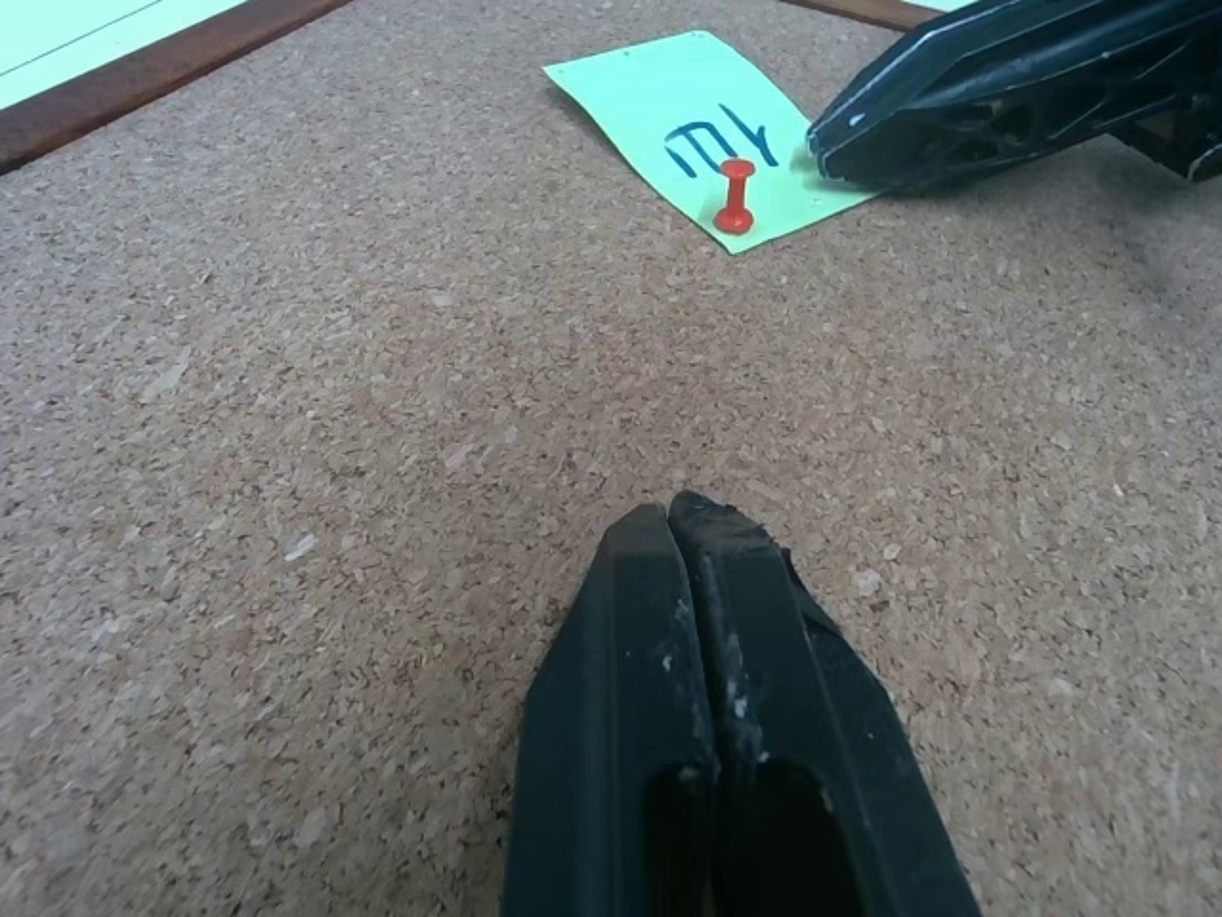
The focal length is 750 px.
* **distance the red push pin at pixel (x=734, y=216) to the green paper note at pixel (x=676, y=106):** 50 millimetres
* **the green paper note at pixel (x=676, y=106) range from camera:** 182 millimetres
